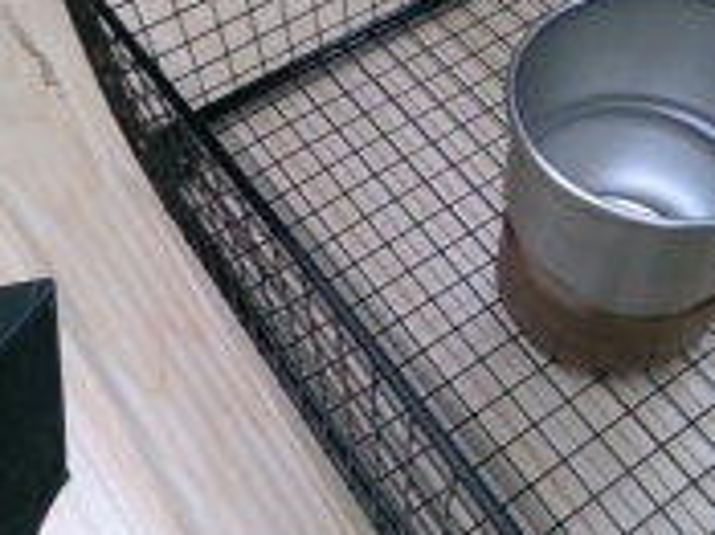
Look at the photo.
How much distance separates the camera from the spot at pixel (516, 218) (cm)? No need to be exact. Approximately 24 centimetres.
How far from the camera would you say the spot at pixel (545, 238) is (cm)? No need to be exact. Its depth is about 22 centimetres.
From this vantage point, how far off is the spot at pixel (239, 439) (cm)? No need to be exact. Around 27 centimetres.
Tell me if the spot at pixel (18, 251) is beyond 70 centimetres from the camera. no
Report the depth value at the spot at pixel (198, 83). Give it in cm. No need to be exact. Maybe 35 centimetres.
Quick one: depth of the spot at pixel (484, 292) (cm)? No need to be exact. The depth is 29 centimetres.
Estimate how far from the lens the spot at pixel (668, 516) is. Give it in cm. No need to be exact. It's roughly 25 centimetres from the lens.
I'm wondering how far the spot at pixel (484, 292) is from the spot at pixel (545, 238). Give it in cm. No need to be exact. 7 centimetres or so.
